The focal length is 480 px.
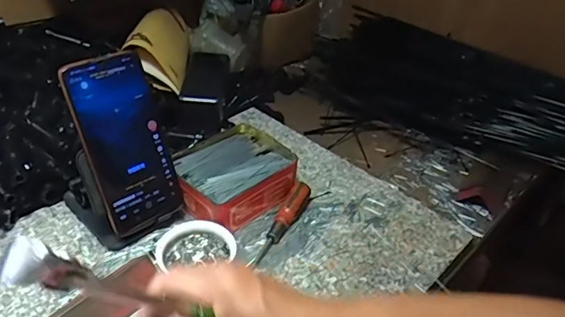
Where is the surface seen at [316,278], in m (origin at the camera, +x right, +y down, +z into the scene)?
(0.034, 0.117, 0.465)

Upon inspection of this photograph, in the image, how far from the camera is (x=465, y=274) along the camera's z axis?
137.6 centimetres

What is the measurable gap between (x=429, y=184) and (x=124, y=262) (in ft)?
1.294

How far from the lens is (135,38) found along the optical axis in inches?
24.20

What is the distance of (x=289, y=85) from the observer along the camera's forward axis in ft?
2.723

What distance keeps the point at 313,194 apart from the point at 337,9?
0.488 meters

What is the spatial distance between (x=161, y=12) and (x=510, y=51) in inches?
24.79

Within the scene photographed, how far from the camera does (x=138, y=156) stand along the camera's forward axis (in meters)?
0.470

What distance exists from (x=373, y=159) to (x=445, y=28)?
396mm

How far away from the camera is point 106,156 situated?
449 millimetres

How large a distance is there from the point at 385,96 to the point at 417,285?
34.9cm

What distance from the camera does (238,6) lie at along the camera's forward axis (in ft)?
2.518

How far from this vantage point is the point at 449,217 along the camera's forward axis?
0.565 meters

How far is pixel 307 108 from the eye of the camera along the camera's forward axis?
0.789 metres

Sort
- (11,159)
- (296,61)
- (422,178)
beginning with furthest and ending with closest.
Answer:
(296,61), (422,178), (11,159)

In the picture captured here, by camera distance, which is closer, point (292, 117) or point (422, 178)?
point (422, 178)

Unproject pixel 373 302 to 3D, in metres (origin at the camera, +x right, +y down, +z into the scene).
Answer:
(0.062, 0.098, 0.322)

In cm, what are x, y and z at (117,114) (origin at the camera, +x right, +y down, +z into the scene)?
(-15.7, -4.2, 45.2)

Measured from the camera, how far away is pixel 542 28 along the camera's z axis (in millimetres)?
772

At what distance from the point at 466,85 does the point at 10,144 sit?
604 mm

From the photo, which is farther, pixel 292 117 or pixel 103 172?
pixel 292 117

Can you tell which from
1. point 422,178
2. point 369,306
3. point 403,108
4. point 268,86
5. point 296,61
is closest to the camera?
point 369,306
